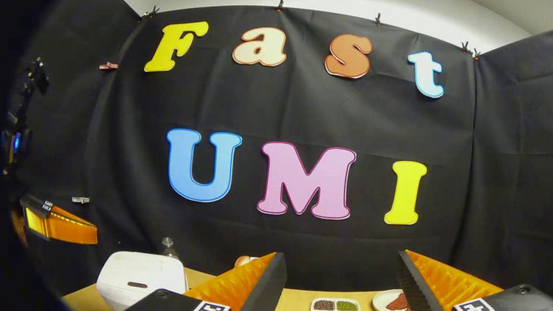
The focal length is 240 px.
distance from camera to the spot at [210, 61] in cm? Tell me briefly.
Its depth is about 94.4cm.
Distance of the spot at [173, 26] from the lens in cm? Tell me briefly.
Looks like 90.1cm.
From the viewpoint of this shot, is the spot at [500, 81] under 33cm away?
no
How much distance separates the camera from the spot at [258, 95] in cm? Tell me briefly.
Its depth is about 93.8cm.
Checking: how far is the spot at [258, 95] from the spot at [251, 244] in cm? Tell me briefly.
Roughly 68.9cm.
